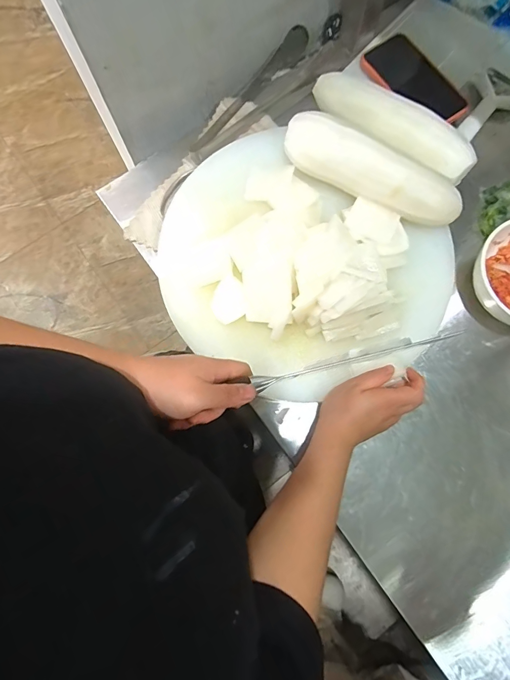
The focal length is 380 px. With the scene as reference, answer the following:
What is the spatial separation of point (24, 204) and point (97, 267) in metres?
0.419

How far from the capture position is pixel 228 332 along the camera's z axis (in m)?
0.464

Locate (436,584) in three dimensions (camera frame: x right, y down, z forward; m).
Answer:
(0.206, 0.277, 0.429)

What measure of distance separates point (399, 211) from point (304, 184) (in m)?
0.127

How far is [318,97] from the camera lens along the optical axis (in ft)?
1.775

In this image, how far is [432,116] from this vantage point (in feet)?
1.609

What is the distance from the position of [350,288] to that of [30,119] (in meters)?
1.764

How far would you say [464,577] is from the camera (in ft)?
1.423

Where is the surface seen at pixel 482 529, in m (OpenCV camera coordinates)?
(0.267, 0.223, 0.444)

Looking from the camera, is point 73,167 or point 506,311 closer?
point 506,311

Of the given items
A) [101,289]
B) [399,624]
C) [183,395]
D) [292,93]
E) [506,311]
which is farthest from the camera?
[101,289]

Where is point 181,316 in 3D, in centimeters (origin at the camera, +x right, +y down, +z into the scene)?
(-9.2, -2.9, 47.5)

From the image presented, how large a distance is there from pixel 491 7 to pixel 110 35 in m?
0.577

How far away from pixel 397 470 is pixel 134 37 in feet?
1.971

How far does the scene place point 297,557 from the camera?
1.063 feet

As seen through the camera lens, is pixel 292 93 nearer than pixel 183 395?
No

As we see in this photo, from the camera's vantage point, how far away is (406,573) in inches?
17.00

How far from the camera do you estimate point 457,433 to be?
0.472 meters

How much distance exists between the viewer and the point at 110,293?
4.608 ft

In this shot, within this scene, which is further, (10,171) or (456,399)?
(10,171)

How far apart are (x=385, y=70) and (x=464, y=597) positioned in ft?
2.462

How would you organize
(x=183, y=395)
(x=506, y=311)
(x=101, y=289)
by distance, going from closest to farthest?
(x=183, y=395), (x=506, y=311), (x=101, y=289)

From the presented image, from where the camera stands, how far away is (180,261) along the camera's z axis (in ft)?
1.617
